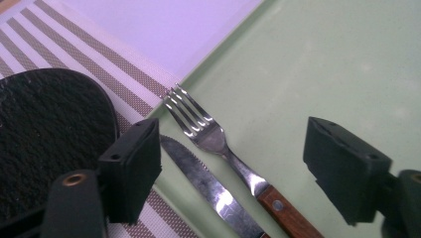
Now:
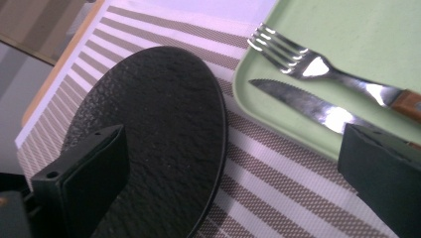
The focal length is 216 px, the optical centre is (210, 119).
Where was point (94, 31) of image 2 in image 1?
[10, 20]
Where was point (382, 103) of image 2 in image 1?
[253, 193]
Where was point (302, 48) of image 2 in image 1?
[208, 115]
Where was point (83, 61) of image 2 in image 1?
out of view
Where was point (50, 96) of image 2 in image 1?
out of view
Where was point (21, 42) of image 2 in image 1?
out of view
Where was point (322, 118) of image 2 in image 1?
[206, 193]
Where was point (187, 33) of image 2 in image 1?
[112, 62]
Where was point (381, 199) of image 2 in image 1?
on the gripper
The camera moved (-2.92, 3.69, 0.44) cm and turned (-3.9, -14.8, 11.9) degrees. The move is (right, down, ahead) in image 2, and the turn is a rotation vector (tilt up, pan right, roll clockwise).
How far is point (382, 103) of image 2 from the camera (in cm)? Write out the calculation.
Match in image 1: (253, 193)
Lens distortion: small
Corrected for the turn = (253, 193) rotated by (3.9, 14.8, -11.9) degrees = (328, 166)
Shift in y = 166 − 103 = 63 px
Pixels from centre = 166 − 119 = 47 px
Depth = (focal length × move down − pixels from centre × move ahead) ÷ shift = (216 × 3.69 − 47 × 0.44) ÷ 63 = (797.04 − 20.68) ÷ 63 = 776.36 ÷ 63 = 12.3 cm
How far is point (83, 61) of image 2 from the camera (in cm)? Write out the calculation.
Match in image 1: out of view, so can't triangulate
Depth by eye ≈ 34.1 cm
